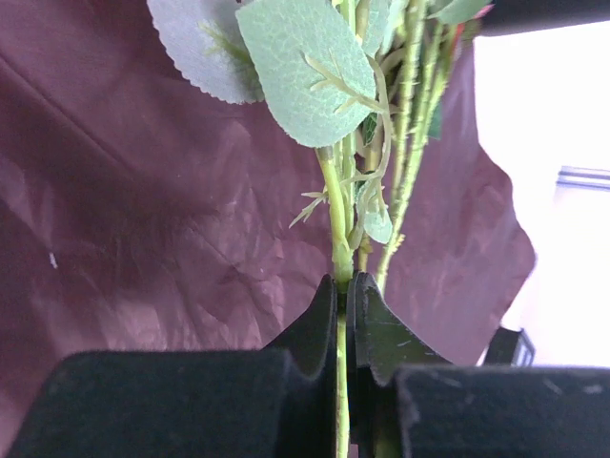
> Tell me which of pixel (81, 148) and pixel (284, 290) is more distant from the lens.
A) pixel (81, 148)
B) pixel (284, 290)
B)
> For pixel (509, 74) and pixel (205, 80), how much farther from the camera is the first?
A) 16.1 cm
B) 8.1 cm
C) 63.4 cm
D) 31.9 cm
D)
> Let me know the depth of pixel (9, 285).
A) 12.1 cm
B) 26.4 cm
A)
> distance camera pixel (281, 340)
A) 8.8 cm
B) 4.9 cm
A)
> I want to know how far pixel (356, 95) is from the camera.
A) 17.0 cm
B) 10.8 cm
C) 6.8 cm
B)
